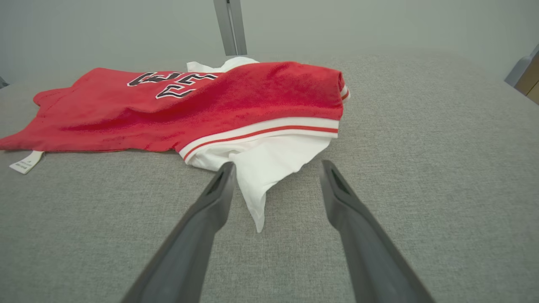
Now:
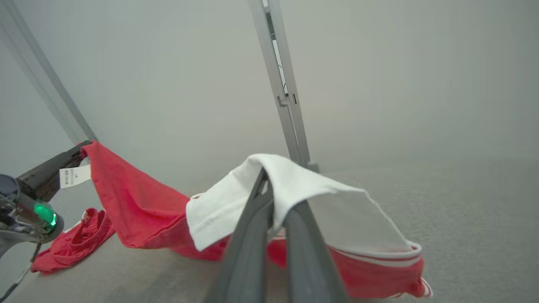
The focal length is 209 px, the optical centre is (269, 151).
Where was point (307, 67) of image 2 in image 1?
out of view
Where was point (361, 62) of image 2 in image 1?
out of view
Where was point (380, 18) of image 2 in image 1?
out of view
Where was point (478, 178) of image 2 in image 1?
[402, 54]
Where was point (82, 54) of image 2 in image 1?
out of view
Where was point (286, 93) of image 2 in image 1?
out of view
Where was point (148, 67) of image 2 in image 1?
out of view
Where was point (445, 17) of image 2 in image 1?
out of view
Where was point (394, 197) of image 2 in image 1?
[328, 63]
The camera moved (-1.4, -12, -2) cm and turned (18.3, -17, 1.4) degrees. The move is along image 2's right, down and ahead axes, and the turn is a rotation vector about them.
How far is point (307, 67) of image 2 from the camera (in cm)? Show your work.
Match in image 1: out of view, so can't triangulate
Depth ≈ 62.9 cm
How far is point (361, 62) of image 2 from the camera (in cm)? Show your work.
Match in image 1: out of view, so can't triangulate
Depth ≈ 58.4 cm
